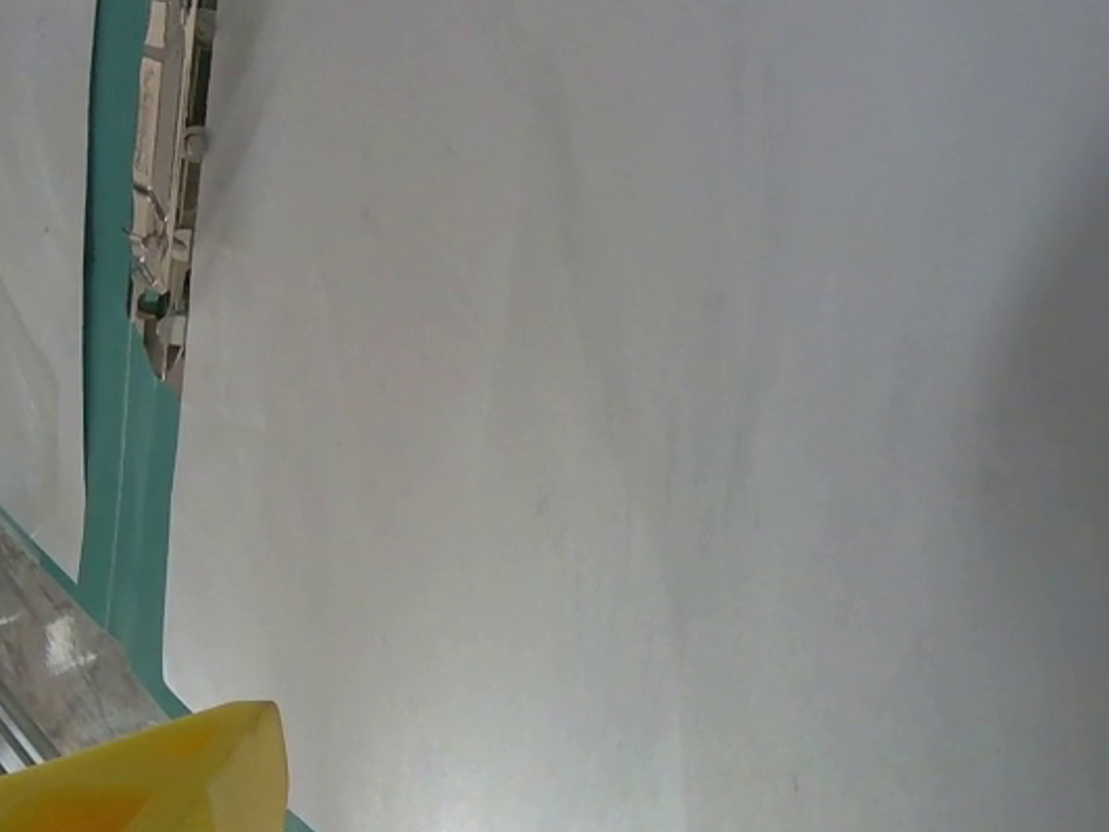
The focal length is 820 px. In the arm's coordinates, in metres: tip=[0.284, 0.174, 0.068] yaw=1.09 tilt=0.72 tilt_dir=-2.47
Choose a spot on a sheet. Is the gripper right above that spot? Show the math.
Sheet: at (643, 343)
Where the gripper would land: (688, 591)
Error right in the picture ≈ -0.009 m
Error up in the picture ≈ 0.041 m
Picture right, in the arm's axes = (cos(yaw), sin(yaw)) = (cos(1.09), sin(1.09)) = (0.462, 0.887)
Picture up, in the arm's axes = (-sin(yaw), cos(yaw)) = (-0.887, 0.462)
Move = error right × picture right + error up × picture up = -0.009 × (0.462, 0.887) + 0.041 × (-0.887, 0.462) = (-0.041, 0.011) m
New position = tip + move = (0.284, 0.174) + (-0.041, 0.011) = (0.243, 0.185) m
Distance to move = √((-0.041)² + 0.011²) = 0.042 m
Lined up (within 0.02 m)? 0.042 ≥ 0.02, so no
